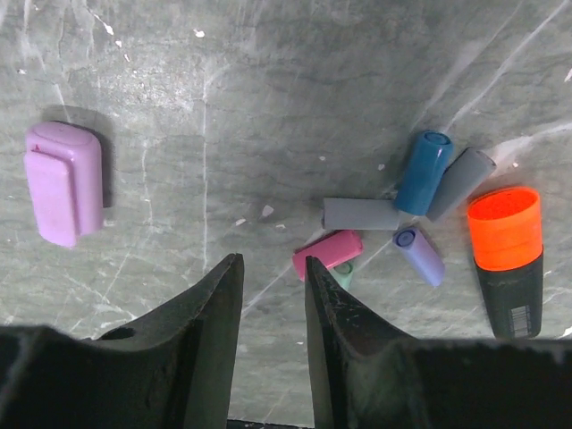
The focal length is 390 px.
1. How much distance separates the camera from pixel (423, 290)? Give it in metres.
Somewhere near 0.197 m.
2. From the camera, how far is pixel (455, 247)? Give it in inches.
It's roughly 6.9 in from the lens.
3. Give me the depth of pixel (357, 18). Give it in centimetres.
I'd estimate 11.4 cm.
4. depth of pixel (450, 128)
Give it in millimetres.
Approximately 137 mm.
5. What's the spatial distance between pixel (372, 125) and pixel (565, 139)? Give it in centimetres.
Estimated: 7.3 cm.
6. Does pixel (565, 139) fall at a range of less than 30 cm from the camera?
yes
